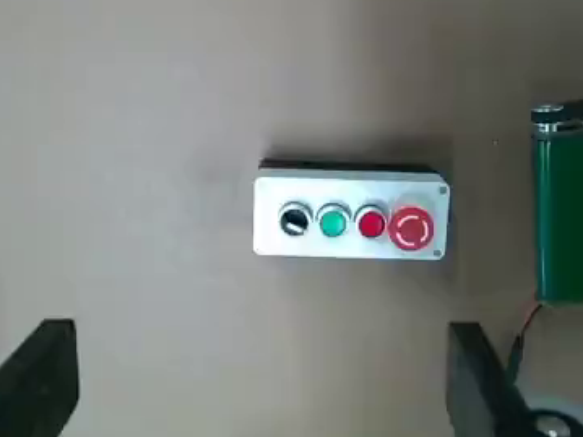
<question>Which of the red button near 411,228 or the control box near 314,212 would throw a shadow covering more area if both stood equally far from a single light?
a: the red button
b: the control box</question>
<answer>b</answer>
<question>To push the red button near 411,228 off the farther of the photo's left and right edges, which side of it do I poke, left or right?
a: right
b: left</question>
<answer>a</answer>
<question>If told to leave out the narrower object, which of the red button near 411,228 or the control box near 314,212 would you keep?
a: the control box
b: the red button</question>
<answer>a</answer>
